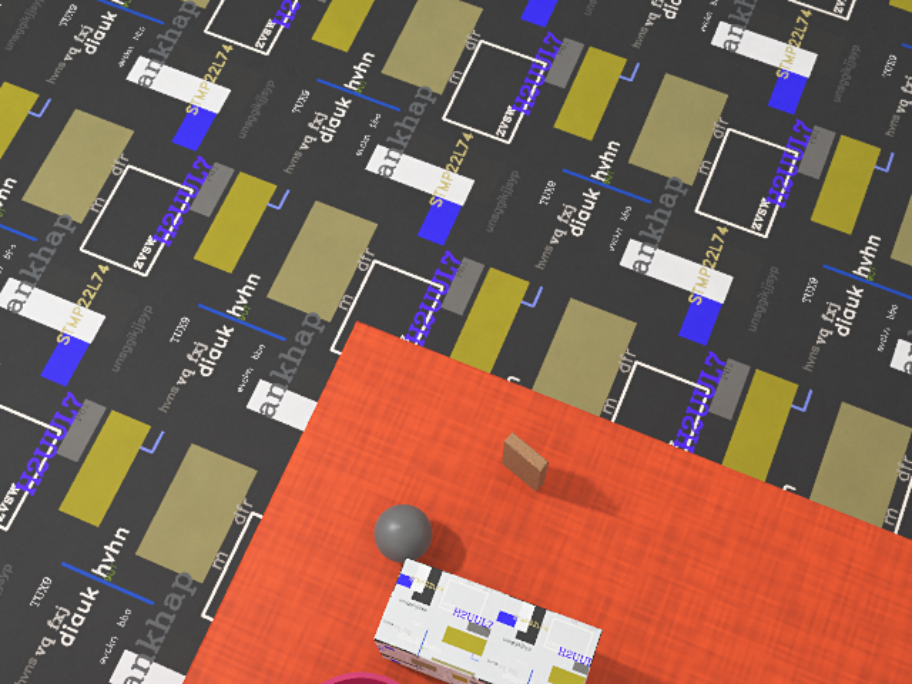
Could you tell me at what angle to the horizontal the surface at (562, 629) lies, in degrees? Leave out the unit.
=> 0
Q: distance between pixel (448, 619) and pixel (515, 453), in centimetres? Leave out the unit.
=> 14.1
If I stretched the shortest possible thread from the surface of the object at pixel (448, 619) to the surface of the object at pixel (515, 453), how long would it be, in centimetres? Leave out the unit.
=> 9.6
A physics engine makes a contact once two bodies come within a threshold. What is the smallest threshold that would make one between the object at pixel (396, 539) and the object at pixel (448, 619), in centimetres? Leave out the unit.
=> 1.2
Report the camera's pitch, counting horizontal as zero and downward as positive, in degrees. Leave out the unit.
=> 70
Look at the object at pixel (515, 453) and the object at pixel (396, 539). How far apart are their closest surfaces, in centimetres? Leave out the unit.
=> 7.2
